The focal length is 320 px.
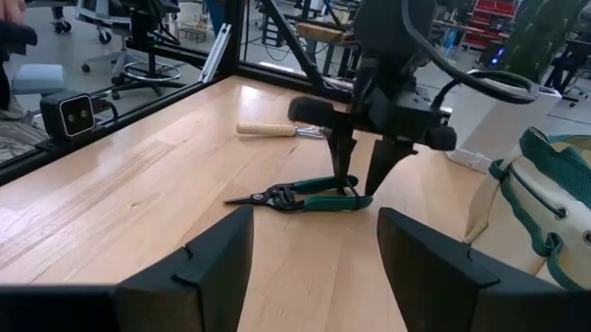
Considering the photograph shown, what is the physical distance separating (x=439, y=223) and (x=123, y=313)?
39.5cm

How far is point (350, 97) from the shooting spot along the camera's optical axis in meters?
0.703

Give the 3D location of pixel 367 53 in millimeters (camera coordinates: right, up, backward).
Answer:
(66, 103, -293)

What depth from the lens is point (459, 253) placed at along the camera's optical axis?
73 millimetres

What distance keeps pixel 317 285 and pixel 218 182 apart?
168 mm

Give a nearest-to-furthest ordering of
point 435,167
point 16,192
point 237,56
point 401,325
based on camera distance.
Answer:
point 401,325 → point 16,192 → point 435,167 → point 237,56

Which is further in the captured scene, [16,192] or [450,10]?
[16,192]

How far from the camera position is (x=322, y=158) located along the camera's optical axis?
467 mm

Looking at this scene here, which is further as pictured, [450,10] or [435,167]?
[435,167]

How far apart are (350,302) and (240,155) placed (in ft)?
0.804

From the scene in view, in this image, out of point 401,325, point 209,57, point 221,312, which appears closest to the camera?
point 221,312

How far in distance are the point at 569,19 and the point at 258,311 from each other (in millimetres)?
549

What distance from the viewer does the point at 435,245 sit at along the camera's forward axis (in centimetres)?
7.6

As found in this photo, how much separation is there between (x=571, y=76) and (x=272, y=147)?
5.936 metres

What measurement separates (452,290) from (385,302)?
223mm

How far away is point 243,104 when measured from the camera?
597mm

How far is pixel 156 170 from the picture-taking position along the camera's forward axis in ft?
1.202

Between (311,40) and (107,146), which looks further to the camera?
(311,40)

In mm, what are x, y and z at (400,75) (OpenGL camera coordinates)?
(98, 85, -300)

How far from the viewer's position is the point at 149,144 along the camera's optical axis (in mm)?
413

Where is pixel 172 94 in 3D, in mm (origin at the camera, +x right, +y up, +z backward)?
(-224, 131, -575)

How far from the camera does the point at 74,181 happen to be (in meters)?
0.324

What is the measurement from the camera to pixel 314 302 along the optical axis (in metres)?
0.253
